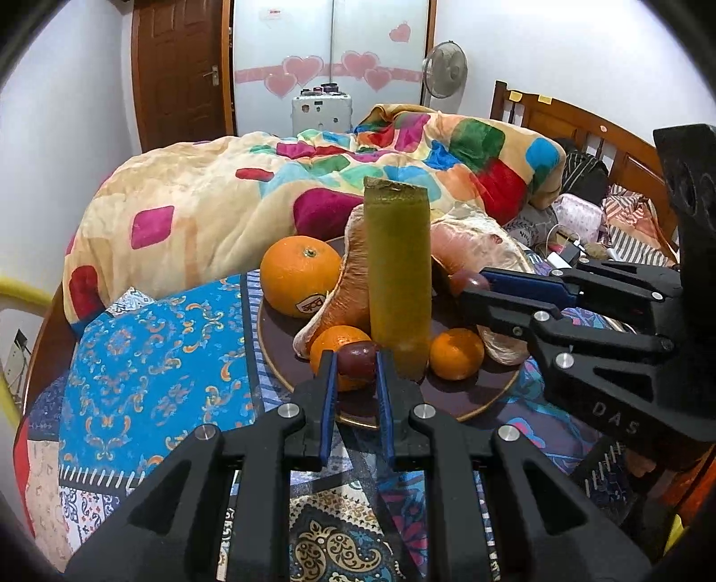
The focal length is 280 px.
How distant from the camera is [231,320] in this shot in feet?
0.674

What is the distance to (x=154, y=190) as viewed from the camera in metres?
0.422

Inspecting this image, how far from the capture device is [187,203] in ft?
1.337

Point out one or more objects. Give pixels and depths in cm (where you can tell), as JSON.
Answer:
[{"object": "small orange", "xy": [338, 343]}, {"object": "brown plate", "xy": [287, 354], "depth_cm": 16.6}, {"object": "small dark red fruit", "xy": [357, 359], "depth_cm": 11.9}, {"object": "large orange", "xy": [300, 276], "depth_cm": 17.2}, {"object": "colourful patchwork blanket", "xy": [251, 197], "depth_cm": 43.9}]

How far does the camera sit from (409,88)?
172.5cm

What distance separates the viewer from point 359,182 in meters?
0.510

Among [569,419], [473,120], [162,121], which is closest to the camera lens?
[569,419]

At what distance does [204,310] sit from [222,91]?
1900 mm

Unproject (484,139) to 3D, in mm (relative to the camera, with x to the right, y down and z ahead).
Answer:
(318, -380, 571)

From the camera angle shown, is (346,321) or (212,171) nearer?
(346,321)

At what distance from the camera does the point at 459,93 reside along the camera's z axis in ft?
4.862

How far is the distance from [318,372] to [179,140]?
272.2cm

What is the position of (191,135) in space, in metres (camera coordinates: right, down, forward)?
(-1.495, -1.371, 1.841)

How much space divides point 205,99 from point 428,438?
8.834ft

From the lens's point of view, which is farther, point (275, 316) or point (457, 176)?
point (457, 176)

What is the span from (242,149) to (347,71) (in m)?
1.449

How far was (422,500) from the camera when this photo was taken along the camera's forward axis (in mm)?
109

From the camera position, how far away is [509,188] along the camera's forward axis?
0.530 meters
